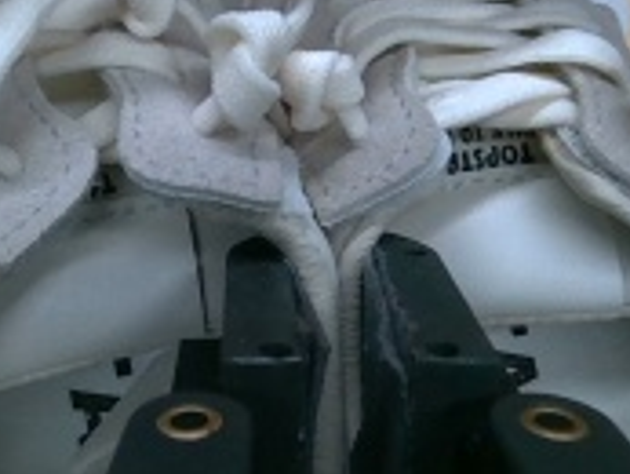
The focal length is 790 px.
The range from the camera to the spot at (540, 85) is 12 cm.
The real-world distance between the spot at (242, 300) and the spot at (427, 362) is approximately 2 cm.
The camera sees the spot at (427, 362) at a depth of 8 cm.
Taking depth into account, the spot at (540, 162) and the spot at (409, 107) are 2 cm apart.
Going straight from the spot at (526, 147) to the spot at (540, 85) covers 1 cm.
